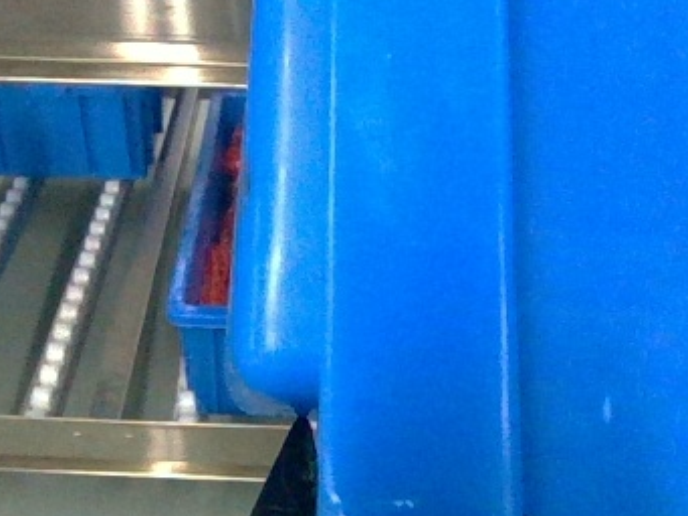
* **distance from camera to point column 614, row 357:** 21 cm
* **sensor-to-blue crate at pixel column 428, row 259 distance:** 6 cm
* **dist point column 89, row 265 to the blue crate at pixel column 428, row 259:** 111 cm
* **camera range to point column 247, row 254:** 7 cm
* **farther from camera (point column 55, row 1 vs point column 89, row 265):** point column 89, row 265
